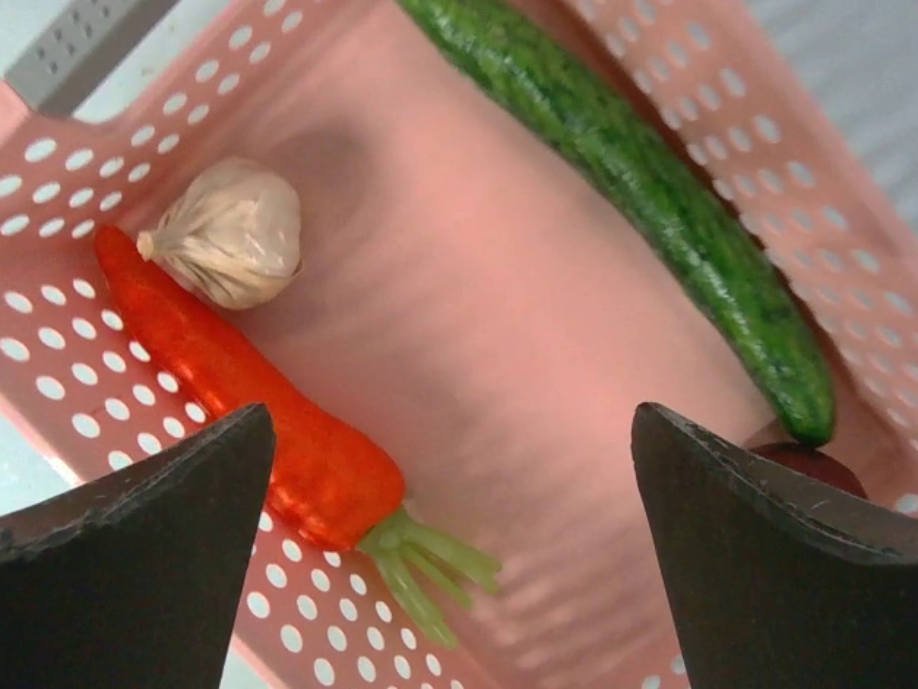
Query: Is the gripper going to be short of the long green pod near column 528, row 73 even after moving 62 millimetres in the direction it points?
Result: Yep.
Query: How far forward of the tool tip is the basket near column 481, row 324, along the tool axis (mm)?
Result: 76 millimetres or so.
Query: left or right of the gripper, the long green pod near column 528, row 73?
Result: Pretty sure it's right.
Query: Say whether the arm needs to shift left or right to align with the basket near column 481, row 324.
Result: Going by the photo, right.
